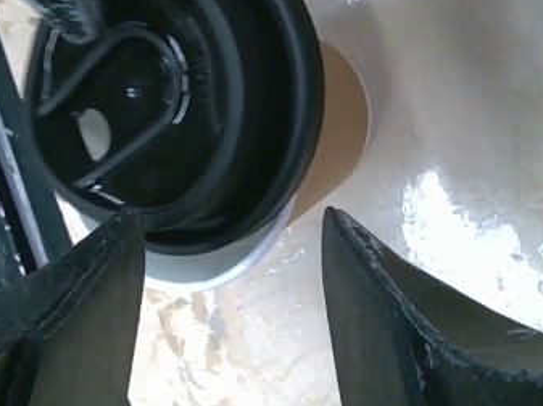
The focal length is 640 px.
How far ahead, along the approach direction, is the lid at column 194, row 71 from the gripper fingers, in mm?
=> 22 mm
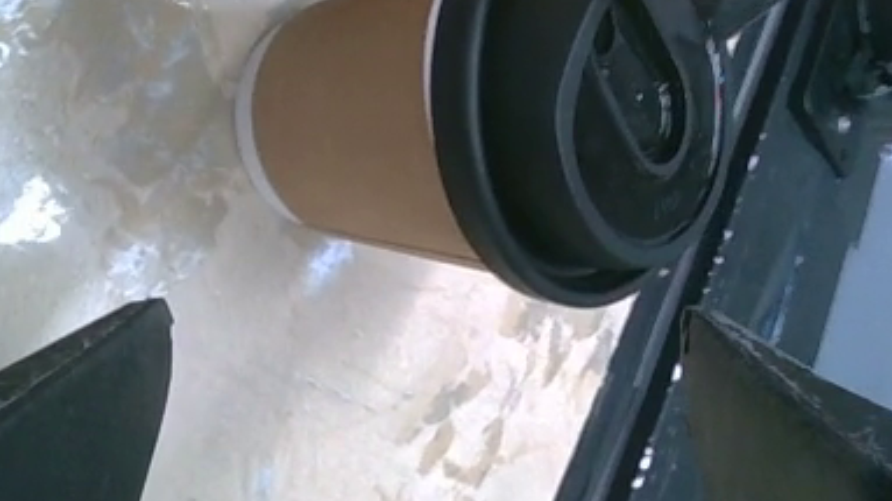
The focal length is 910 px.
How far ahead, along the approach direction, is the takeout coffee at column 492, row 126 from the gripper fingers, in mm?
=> 35 mm
